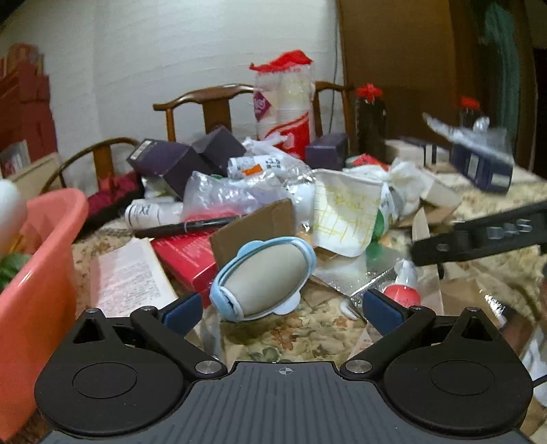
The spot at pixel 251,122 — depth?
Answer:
Close to 128.0 cm.
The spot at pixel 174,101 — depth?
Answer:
Close to 83.7 cm.
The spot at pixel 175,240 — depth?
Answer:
Close to 22.4 cm.
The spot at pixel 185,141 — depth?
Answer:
Close to 122.5 cm.
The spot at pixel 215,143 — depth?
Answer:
Close to 35.2 cm.
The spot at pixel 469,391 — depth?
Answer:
Close to 4.0 cm.
